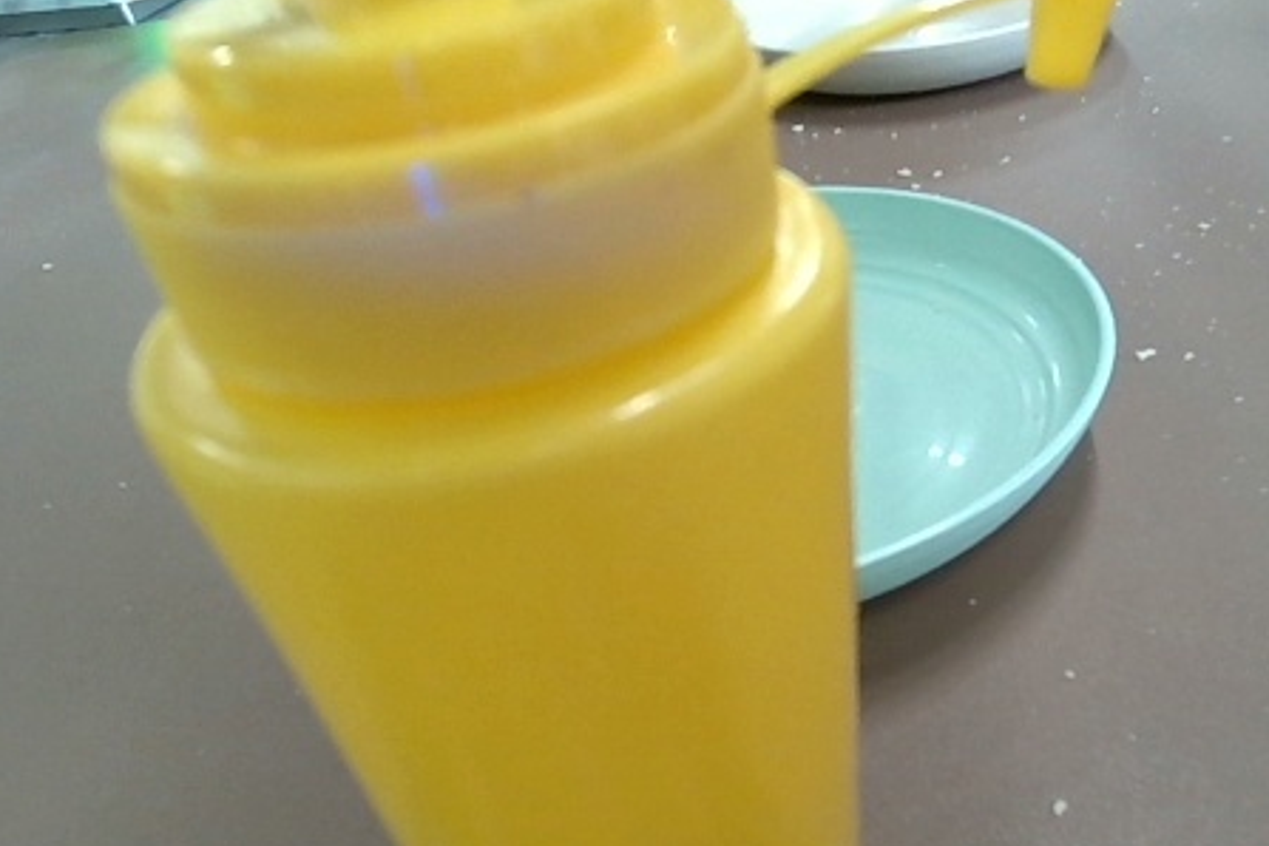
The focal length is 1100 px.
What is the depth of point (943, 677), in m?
0.224
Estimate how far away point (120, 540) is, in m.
0.302
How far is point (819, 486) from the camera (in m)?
0.067
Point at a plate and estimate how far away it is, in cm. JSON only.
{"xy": [983, 325], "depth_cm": 30.7}
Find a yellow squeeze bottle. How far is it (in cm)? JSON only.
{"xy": [492, 361], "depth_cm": 5.5}
